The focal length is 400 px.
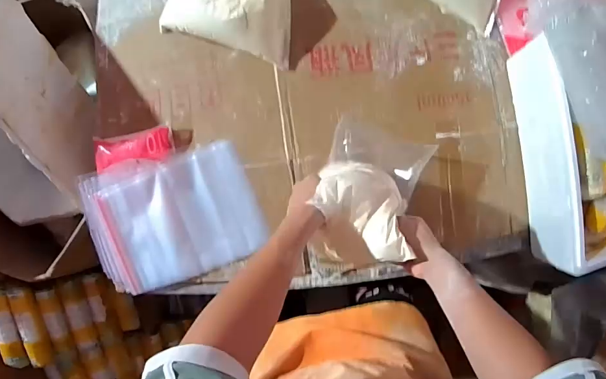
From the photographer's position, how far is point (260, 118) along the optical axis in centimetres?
81.8

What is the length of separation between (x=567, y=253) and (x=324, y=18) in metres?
0.70

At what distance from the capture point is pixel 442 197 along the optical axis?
79.1 centimetres

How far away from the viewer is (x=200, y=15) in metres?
0.75

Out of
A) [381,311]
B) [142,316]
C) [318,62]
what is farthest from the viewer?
[142,316]

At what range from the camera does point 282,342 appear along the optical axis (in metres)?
0.62

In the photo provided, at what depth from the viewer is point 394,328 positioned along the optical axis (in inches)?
25.16

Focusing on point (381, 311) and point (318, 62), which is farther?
point (318, 62)

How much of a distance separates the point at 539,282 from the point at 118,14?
47.64 inches

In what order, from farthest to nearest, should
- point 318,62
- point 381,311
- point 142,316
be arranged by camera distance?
point 142,316 → point 318,62 → point 381,311

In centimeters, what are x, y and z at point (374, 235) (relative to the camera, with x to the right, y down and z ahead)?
(9.8, 6.6, 55.1)

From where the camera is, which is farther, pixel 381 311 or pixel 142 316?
pixel 142 316

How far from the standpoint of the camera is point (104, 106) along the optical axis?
2.742 ft

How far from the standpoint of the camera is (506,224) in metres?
0.78

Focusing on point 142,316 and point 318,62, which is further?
point 142,316

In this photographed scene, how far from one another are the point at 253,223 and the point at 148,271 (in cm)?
26.5

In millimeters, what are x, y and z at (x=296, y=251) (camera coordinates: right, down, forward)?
(-8, 78, 496)

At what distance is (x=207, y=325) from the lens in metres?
0.39

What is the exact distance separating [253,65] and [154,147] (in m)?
0.28

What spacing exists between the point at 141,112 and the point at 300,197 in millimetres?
481

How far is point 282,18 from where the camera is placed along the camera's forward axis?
0.77 m

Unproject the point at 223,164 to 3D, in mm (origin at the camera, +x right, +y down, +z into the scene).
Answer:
(-164, -50, 819)

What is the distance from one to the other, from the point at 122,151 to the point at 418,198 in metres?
0.63
